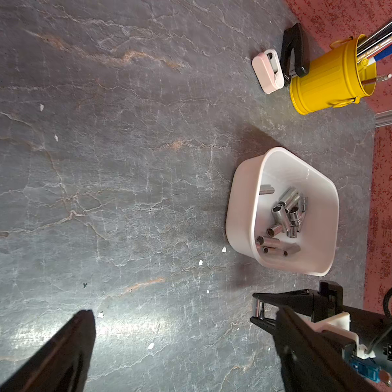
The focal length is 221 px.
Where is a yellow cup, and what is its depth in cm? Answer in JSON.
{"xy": [327, 85], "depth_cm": 39.7}
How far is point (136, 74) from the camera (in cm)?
26.9
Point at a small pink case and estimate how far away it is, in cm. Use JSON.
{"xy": [266, 71], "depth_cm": 37.5}
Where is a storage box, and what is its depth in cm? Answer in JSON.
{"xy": [232, 217], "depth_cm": 32.6}
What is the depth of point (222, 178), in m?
0.346
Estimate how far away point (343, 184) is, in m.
0.590
